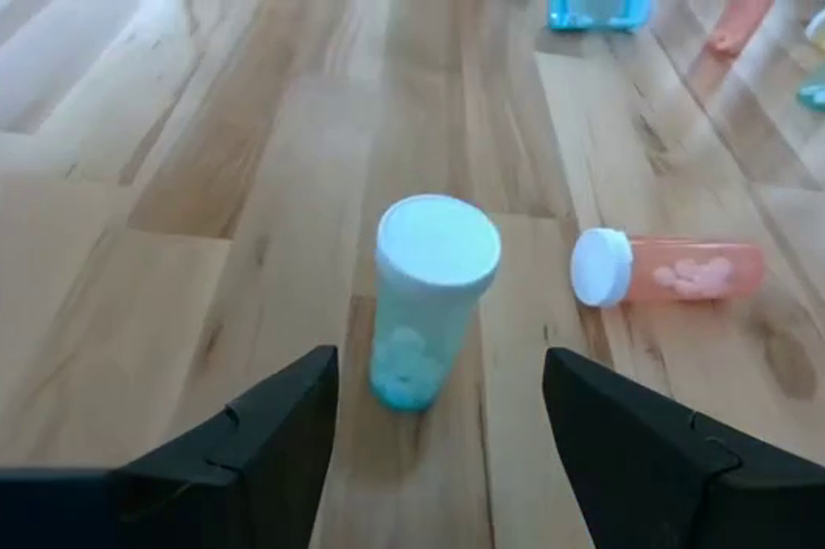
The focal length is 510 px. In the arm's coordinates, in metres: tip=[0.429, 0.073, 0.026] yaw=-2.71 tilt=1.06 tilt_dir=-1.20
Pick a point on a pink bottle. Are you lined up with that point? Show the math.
Pink bottle: pixel (668, 268)
Spot straight below the gripper: (426, 448)
Error right in the picture ≈ 0.084 m
Error up in the picture ≈ 0.061 m
Picture right, in the arm's axes = (cos(yaw), sin(yaw)) = (cos(-2.71), sin(-2.71)) = (-0.908, -0.418)
Picture up, in the arm's axes = (-sin(yaw), cos(yaw)) = (0.418, -0.908)
Move = error right · picture right + error up · picture up = 0.084 · (-0.908, -0.418) + 0.061 · (0.418, -0.908) = (-0.051, -0.090) m
New position = tip + move = (0.429, 0.073) + (-0.051, -0.090) = (0.378, -0.017) m
Length of the move = √((-0.051)² + (-0.090)²) = 0.103 m
Lined up (within 0.02 m)? 0.103 ≥ 0.02, so no
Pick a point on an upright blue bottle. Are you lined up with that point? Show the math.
Upright blue bottle: pixel (425, 304)
Spot straight below the gripper: (426, 448)
Error right in the picture ≈ -0.007 m
Error up in the picture ≈ 0.008 m
Picture right, in the arm's axes = (cos(yaw), sin(yaw)) = (cos(-2.71), sin(-2.71)) = (-0.908, -0.418)
Picture up, in the arm's axes = (-sin(yaw), cos(yaw)) = (0.418, -0.908)
Move = error right · picture right + error up · picture up = -0.007 · (-0.908, -0.418) + 0.008 · (0.418, -0.908) = (0.010, -0.004) m
New position = tip + move = (0.429, 0.073) + (0.010, -0.004) = (0.439, 0.069) m
Length of the move = √(0.010² + (-0.004)²) = 0.011 m
Lined up (within 0.02 m)? 0.011 < 0.02, so yes
